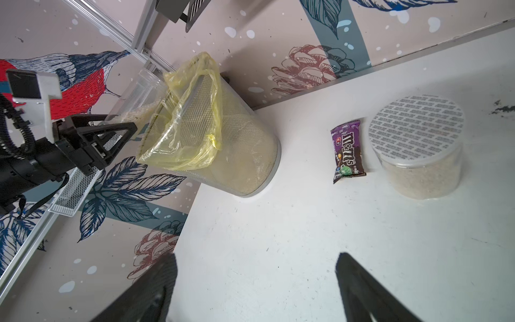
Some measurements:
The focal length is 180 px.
Question: Which way, and how far, should the hand shift sideways to be centered on the purple-brown candy packet, in centimeters? Tell me briefly.
Answer: Looks like 17.5 cm to the right.

Question: left or right to line up w/ the dotted silver lid? Tell me briefly.
Answer: My answer: right.

Question: What advance is still needed to bring the fingertips level with the dotted silver lid, in centimeters? Tell me briefly.
Answer: I'd say 10.7 cm.

Question: vertical offset, wrist-cam image, gripper line to the dotted silver lid
Measure in centimeters. Tell me briefly.
Answer: A correction of 0.6 cm up.

Question: Going 10 cm along the direction the fingers point: short of the purple-brown candy packet still? Yes or no?
Answer: Yes.

